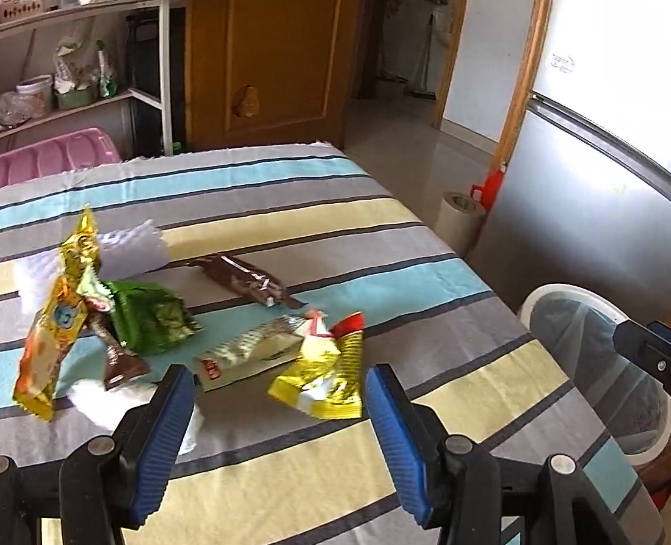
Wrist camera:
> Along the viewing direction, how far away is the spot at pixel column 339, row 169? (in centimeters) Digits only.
43
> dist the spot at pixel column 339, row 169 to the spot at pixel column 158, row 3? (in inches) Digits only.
31
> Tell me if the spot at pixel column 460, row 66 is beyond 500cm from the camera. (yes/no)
no
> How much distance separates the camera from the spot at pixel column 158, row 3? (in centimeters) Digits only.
70
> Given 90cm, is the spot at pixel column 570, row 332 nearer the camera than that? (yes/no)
yes
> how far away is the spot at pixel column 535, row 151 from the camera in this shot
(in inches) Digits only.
26
